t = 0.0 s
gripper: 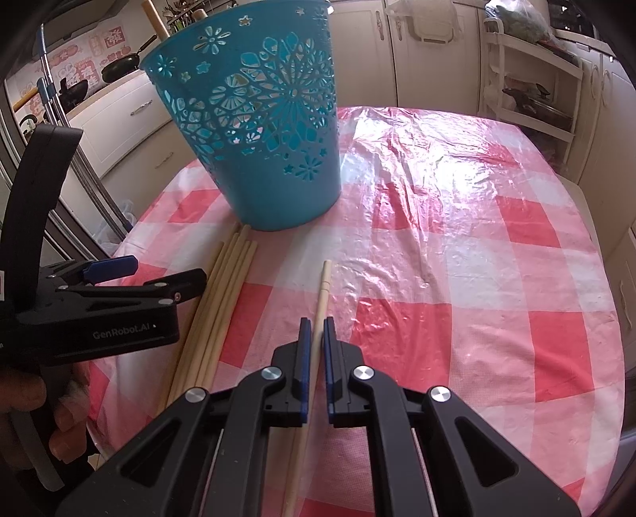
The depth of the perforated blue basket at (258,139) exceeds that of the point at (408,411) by 61 mm.
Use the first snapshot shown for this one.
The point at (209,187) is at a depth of 259 mm.
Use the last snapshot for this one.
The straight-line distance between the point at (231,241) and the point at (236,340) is 87 mm.
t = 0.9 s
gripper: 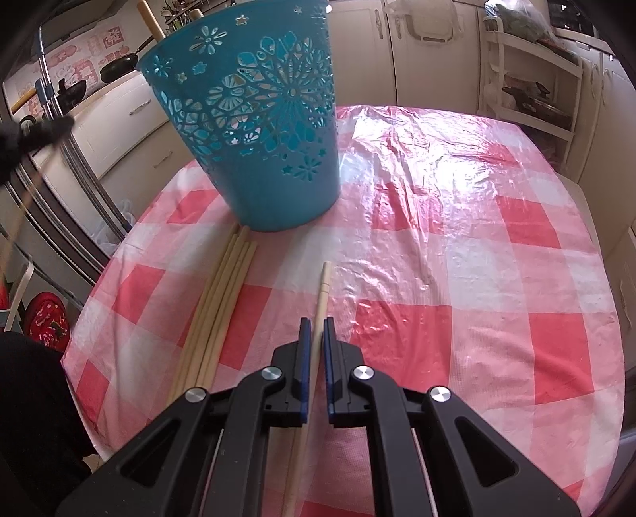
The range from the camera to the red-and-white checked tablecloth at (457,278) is 132 mm.
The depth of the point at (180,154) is 1123 mm.
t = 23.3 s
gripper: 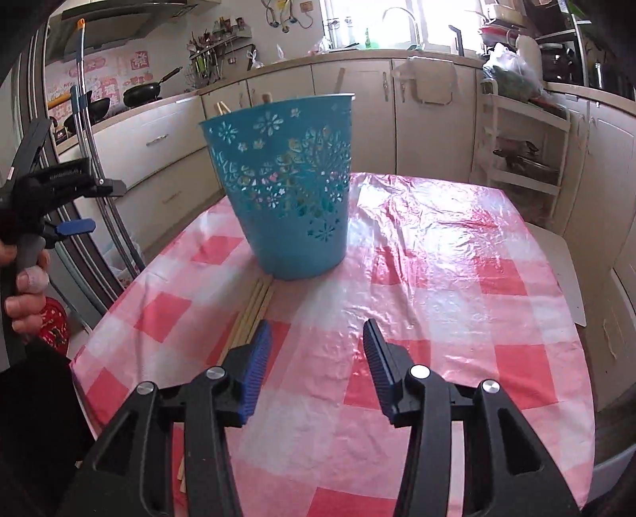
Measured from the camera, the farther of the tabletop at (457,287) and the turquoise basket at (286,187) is the tabletop.
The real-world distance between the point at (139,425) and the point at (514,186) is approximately 1169 mm.
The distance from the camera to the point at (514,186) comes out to 729 mm.
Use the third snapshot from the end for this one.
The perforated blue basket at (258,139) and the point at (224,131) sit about 21 mm from each other.
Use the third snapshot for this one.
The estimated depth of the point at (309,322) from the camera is 195 mm.
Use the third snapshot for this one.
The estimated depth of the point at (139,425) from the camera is 46 mm.
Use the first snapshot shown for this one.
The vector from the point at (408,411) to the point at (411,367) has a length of 47 mm.
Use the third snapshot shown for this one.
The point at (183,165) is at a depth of 1158 mm.
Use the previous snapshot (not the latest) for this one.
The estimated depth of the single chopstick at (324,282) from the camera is 151 mm.
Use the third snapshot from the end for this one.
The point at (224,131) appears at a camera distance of 117 mm.
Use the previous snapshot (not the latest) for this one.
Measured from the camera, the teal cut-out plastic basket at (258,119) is 113 mm away.
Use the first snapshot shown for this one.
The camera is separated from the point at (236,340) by 137 mm.
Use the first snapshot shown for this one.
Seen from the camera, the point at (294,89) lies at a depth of 109 mm.
